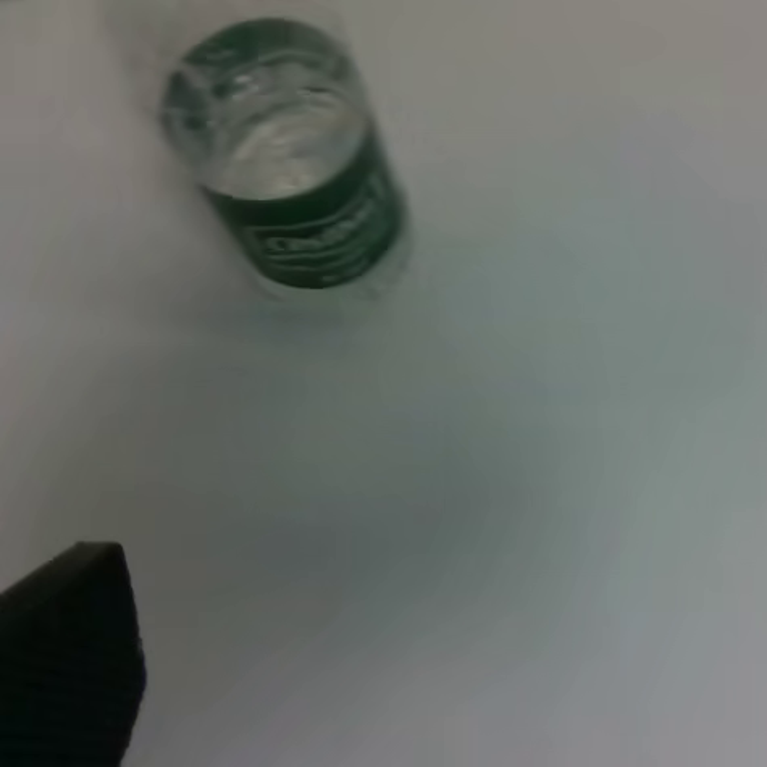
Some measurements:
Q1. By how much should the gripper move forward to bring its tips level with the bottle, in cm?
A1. 17.1

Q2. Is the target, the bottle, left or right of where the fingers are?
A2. left

